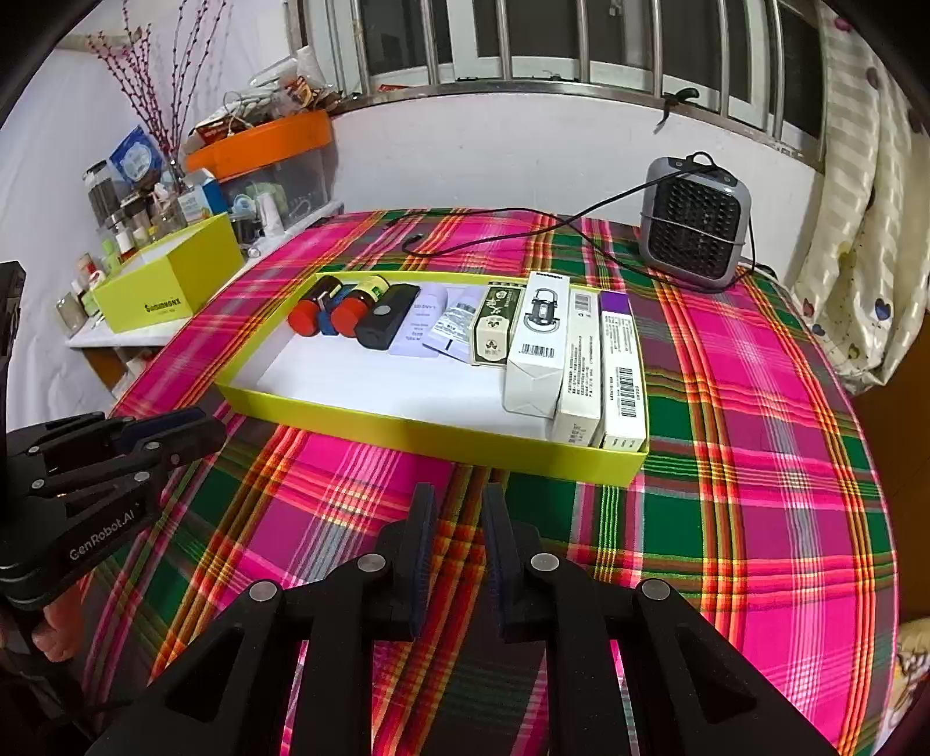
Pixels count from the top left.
Judging by the image, how wide do you think the white box at (537, 350) is?
=> 2.9 centimetres
Need depth of the white box at (537, 350) from the camera.
=> 19.0 centimetres
Does the yellow-green box at (172, 277) or the grey heater sit farther from the camera?
=> The yellow-green box
